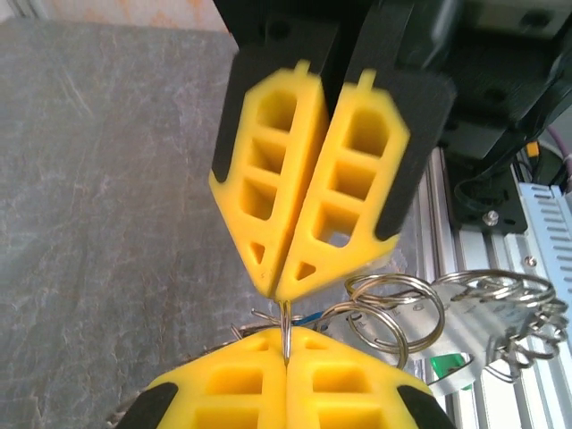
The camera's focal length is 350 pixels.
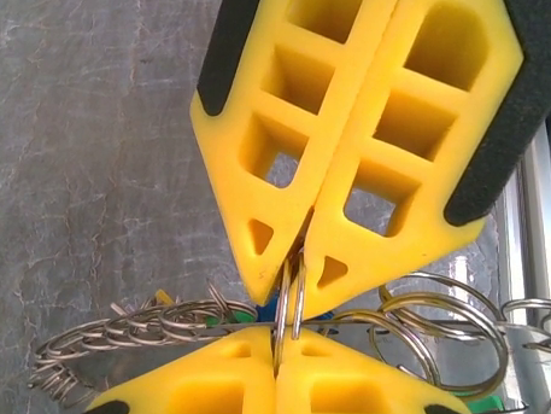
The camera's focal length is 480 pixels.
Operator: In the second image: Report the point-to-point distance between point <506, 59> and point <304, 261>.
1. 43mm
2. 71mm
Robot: 1
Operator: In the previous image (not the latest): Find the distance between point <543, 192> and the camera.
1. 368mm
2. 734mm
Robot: 1
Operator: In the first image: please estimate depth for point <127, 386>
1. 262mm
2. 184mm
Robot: 1
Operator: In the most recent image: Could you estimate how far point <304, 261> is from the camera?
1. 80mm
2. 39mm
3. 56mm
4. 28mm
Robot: 1
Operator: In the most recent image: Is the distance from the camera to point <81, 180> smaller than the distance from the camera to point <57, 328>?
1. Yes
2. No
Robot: 2
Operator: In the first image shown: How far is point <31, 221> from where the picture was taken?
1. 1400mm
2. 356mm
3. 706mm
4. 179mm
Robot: 2
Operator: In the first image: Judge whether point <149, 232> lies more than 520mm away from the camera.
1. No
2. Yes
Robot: 1
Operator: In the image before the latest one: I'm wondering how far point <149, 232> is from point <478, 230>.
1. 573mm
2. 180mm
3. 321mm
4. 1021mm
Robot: 3
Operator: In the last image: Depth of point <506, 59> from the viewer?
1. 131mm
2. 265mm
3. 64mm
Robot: 3
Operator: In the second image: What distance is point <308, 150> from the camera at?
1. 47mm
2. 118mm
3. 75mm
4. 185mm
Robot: 3
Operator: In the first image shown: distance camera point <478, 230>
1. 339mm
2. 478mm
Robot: 1
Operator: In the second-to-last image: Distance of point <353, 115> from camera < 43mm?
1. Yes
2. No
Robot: 2
